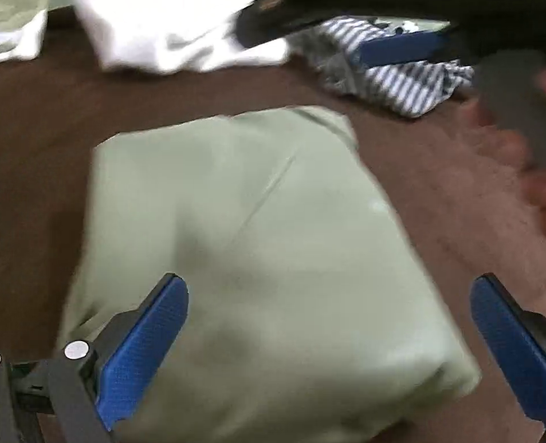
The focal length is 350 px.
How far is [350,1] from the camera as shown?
83 mm

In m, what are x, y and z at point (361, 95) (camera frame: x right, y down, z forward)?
(0.153, -0.219, 0.576)

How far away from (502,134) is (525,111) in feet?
0.054

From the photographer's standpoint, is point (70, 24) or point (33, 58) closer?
point (33, 58)

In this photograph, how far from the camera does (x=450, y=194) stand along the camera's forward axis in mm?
460

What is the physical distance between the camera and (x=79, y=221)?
315mm

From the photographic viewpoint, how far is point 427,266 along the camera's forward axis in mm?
357

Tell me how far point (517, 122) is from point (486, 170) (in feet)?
1.661

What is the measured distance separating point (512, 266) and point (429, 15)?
1.350ft

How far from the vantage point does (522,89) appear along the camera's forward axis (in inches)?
4.06

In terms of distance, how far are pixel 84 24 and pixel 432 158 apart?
2.122ft

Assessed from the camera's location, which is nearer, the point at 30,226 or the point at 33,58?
the point at 30,226

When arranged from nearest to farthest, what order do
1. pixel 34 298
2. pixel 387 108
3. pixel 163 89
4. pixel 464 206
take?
pixel 34 298, pixel 464 206, pixel 163 89, pixel 387 108

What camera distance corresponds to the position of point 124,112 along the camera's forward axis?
1.483 ft

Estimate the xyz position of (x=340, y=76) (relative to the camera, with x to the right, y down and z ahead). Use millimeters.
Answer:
(117, -260, 588)

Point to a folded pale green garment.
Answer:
[254, 257]

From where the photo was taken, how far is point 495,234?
41.6cm

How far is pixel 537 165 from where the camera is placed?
0.368ft
